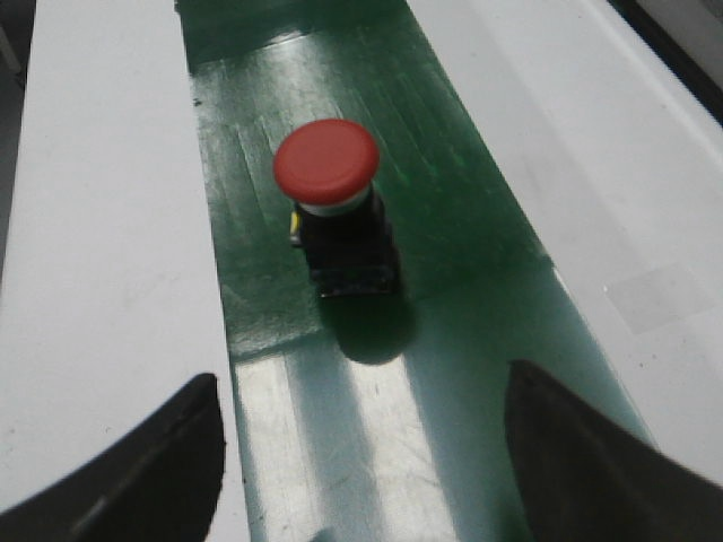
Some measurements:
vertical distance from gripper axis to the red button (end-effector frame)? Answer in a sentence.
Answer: Moving 36mm up aligns it.
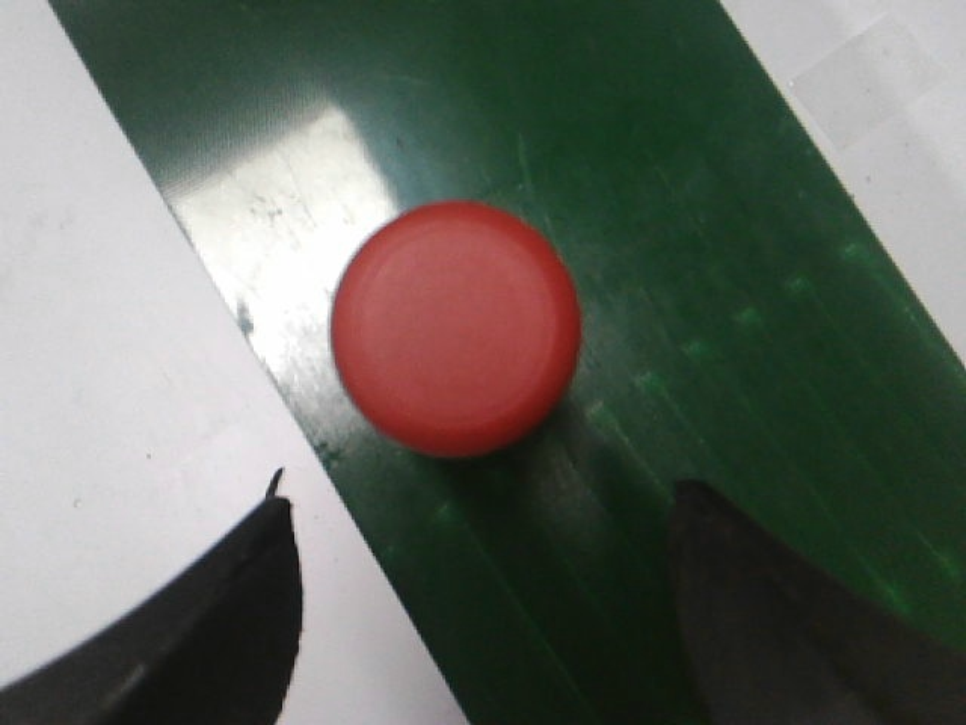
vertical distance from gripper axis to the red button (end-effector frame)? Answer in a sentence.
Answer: Moving 40mm up aligns it.
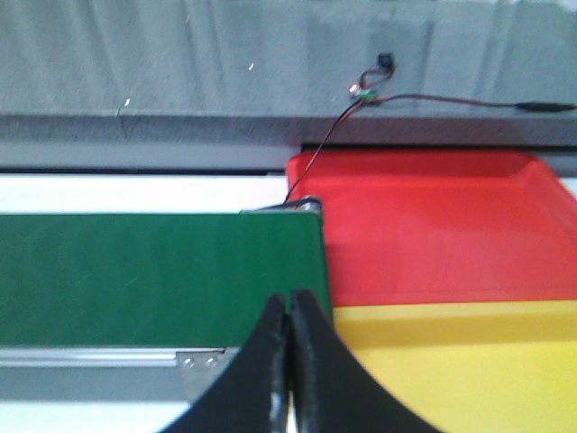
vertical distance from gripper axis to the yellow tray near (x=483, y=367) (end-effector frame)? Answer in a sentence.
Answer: Moving 184mm down aligns it.
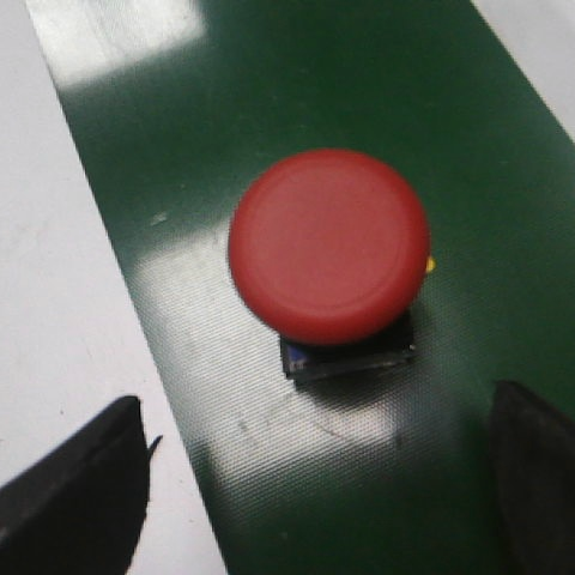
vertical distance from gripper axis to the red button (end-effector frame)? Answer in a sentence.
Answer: Moving 45mm up aligns it.
